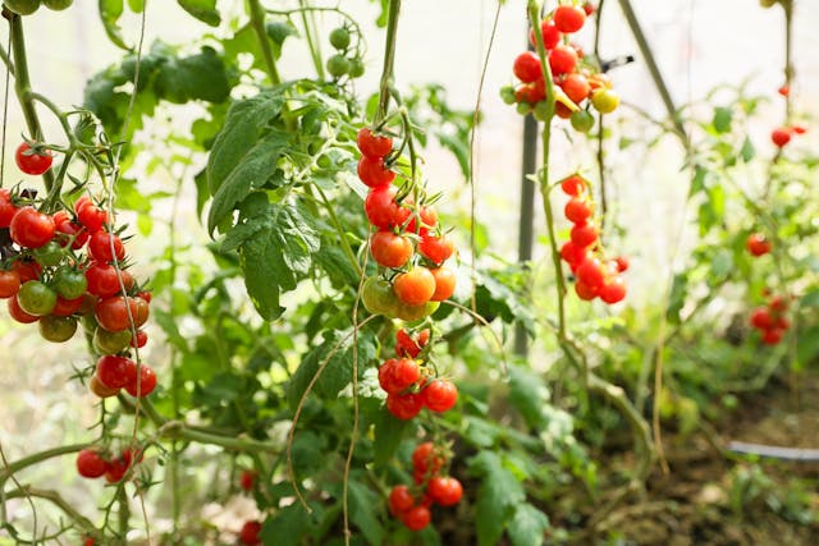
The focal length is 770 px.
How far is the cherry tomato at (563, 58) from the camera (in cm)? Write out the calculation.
Edge pixels: (561, 43), (561, 75)
True size: about 3.7 cm
Apparent size = 75 - 43 = 32 px
Depth = focal length * true size / apparent size = 770 * 3.7 / 32 = 89.0 cm
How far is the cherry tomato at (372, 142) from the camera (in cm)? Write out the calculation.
Edge pixels: (356, 142), (393, 142)
True size: about 3.2 cm
Apparent size = 393 - 356 = 37 px
Depth = focal length * true size / apparent size = 770 * 3.2 / 37 = 66.6 cm
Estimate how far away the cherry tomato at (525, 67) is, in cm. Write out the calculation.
Edge pixels: (527, 51), (527, 83)
True size: about 3.8 cm
Apparent size = 83 - 51 = 32 px
Depth = focal length * true size / apparent size = 770 * 3.8 / 32 = 91.4 cm
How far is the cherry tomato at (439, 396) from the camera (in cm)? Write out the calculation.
Edge pixels: (421, 395), (458, 395)
True size: about 4.0 cm
Apparent size = 458 - 421 = 37 px
Depth = focal length * true size / apparent size = 770 * 4.0 / 37 = 83.2 cm
